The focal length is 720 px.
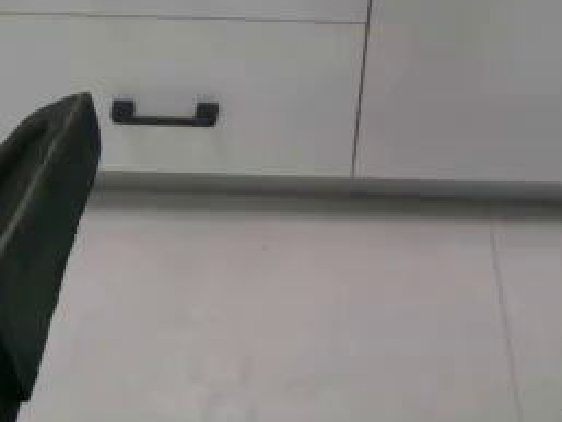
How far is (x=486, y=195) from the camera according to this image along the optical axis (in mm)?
881

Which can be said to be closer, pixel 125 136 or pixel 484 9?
pixel 484 9

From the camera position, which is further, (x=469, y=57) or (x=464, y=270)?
(x=464, y=270)

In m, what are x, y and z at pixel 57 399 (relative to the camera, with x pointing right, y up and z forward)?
(-0.231, -0.194, 0.766)

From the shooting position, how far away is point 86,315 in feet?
2.66

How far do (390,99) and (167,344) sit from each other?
1.184ft

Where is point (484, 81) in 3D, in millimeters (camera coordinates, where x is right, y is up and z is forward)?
(191, 121, 650)

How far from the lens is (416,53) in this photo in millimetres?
623

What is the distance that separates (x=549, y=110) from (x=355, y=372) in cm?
34.2

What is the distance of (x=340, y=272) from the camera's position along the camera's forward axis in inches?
32.99

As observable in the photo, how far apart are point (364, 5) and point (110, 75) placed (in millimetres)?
246

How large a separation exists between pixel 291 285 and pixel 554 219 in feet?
1.11

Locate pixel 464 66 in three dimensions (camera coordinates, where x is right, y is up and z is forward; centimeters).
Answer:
(16.9, 13.3, 63.4)

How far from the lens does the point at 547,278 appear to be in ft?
2.72

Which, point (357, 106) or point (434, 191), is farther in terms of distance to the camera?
point (434, 191)

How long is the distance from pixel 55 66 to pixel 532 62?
1.436 ft

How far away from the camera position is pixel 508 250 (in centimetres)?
85.1

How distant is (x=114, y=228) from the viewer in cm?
86.9

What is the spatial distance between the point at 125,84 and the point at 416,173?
12.72 inches

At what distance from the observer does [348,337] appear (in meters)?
0.80

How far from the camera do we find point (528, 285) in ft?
2.71
